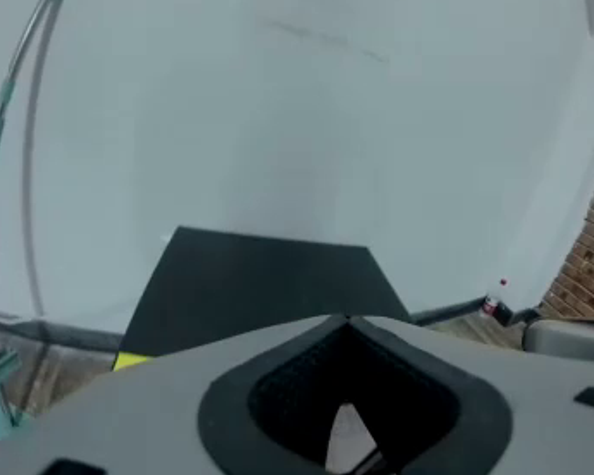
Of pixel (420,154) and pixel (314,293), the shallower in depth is pixel (314,293).
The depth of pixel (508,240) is 890 mm.
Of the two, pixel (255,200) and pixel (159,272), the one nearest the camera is pixel (159,272).
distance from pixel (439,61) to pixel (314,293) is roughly 587 mm
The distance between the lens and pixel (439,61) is 460 mm.
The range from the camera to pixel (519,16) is 406 mm.
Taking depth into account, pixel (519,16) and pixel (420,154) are 549 mm apart.
